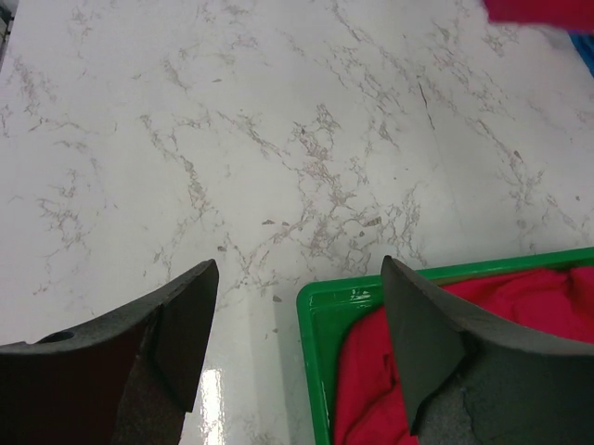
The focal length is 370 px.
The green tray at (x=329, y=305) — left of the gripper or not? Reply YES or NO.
NO.
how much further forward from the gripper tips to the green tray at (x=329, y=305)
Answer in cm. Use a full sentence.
The along-axis distance from the fingertips to the green tray at (x=329, y=305) works out to 10.2 cm.
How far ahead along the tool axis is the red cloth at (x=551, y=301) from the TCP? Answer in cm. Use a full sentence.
The remaining forward travel before the fingers are even with the red cloth at (x=551, y=301) is 9.8 cm.
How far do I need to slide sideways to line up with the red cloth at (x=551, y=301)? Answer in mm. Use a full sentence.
I need to move sideways to line up with the red cloth at (x=551, y=301), and the move is 266 mm right.
